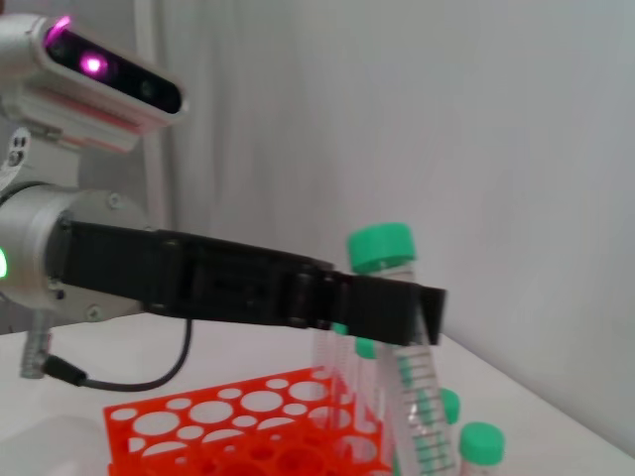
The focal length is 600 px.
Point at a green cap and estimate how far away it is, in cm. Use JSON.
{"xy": [481, 446], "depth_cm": 28.1}
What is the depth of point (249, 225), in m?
1.067
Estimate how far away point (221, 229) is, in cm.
118.4
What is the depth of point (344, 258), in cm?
81.8
